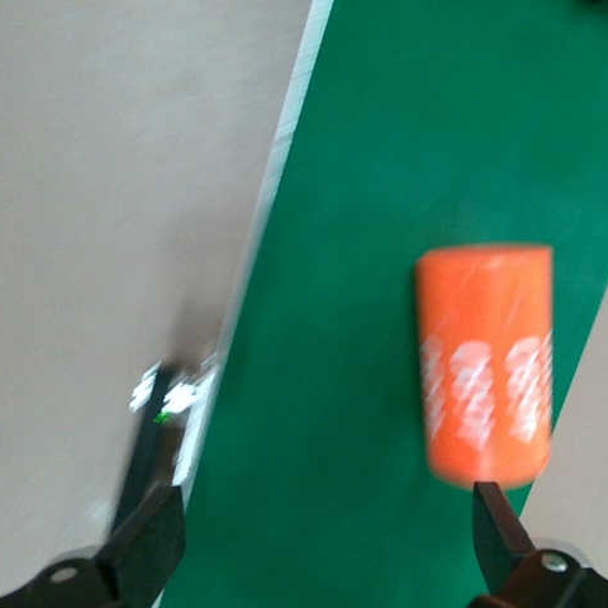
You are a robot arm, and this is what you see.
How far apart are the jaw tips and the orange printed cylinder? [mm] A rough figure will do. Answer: 68 millimetres.
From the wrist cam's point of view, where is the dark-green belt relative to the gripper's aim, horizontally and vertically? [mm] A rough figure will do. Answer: Right by 47 millimetres / up by 119 millimetres.
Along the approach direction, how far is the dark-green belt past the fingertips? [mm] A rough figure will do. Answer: 31 millimetres.
